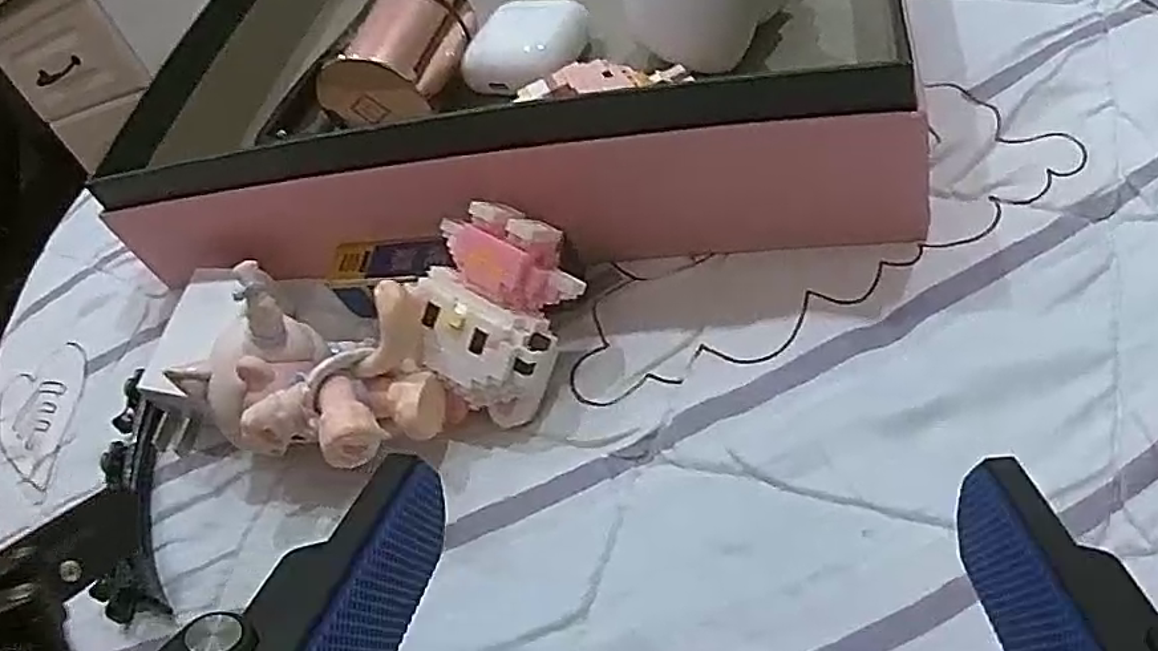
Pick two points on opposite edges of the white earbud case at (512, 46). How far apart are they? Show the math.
Physical size ~ 5.0 cm
Edge pixels: (461, 75), (584, 7)
Apparent size = sqrt((584 - 461)**2 + (75 - 7)**2) = 141 px
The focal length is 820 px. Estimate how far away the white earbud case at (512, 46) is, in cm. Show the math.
Distance from the camera = focal length * physical size / apparent size = 820 * 5.0 / 141 = 29.1 cm
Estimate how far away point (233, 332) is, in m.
0.203
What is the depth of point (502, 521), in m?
0.192
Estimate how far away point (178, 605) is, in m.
0.189
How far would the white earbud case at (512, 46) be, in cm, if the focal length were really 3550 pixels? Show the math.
Distance from the camera = focal length * physical size / apparent size = 3550 * 5.0 / 141 = 125.9 cm
